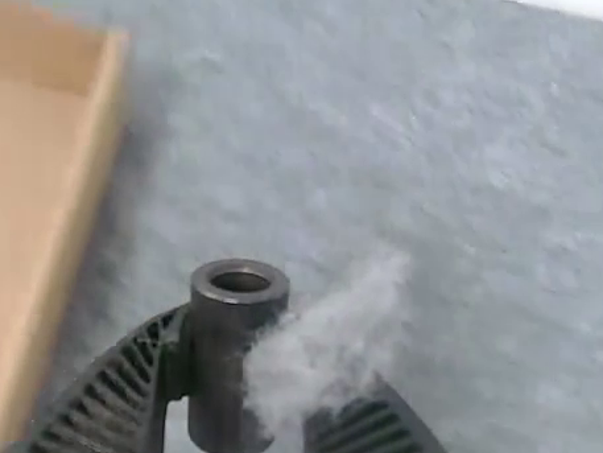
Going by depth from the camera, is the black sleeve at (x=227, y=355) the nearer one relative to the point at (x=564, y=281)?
Yes.

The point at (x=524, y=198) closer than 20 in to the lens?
Yes.

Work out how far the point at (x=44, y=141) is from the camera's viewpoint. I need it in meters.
Around 0.30 m.

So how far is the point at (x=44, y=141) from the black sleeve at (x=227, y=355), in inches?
Around 9 in.

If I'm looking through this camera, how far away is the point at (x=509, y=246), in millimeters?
Around 353 mm.

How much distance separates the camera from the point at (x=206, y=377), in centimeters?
Around 12 cm.

